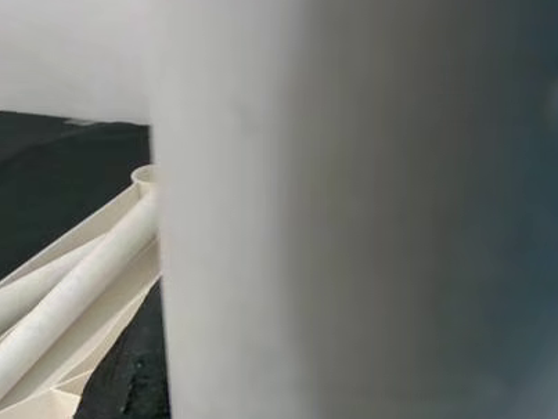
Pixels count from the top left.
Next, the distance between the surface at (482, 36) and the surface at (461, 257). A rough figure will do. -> It's about 20 millimetres.
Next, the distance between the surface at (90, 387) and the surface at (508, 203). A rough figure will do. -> It's about 55 millimetres.
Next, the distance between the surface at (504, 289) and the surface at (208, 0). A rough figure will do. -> It's about 39 millimetres.
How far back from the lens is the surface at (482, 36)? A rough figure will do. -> It's roughly 44 millimetres from the lens.
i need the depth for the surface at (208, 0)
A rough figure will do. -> It's 50 millimetres away.
